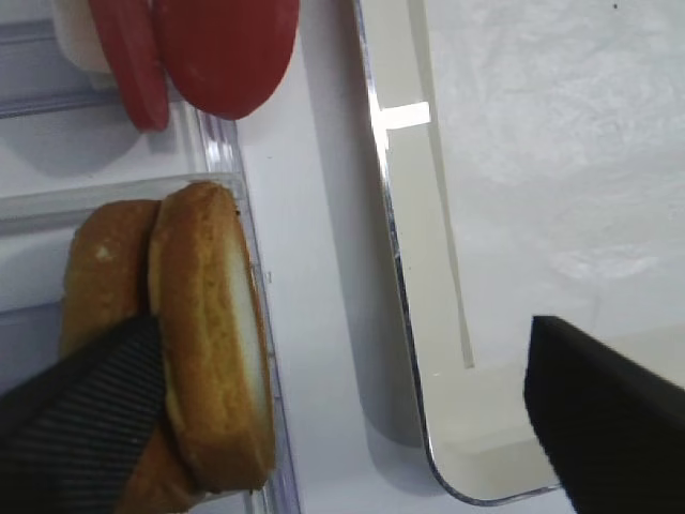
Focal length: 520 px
[INFO] range to the spot at 495,365: 0.246 m
[INFO] camera distance difference the spot at 537,470 vs the spot at 225,258: 0.106 m
[INFO] the spot at 106,287 camera distance: 0.128 m
[INFO] the spot at 597,33 camera depth: 0.247 m
[INFO] depth at the spot at 27,481: 0.072 m
[INFO] measured depth of the spot at 227,409: 0.124 m
